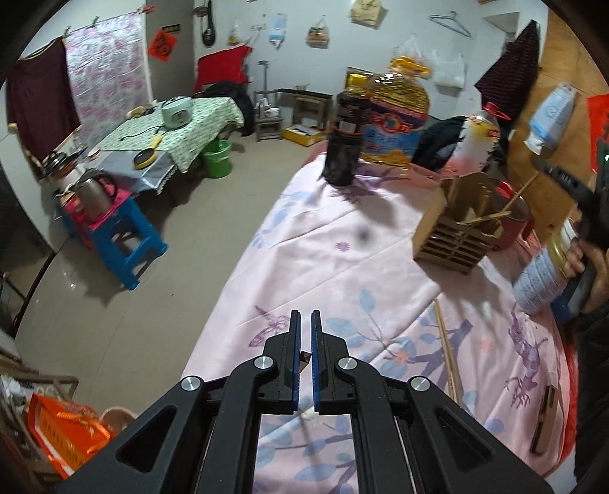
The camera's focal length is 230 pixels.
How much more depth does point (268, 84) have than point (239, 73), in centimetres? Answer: roughly 29.2 cm
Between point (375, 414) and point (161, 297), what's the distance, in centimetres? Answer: roughly 133.5 cm
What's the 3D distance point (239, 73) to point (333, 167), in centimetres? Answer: roughly 230.8 cm
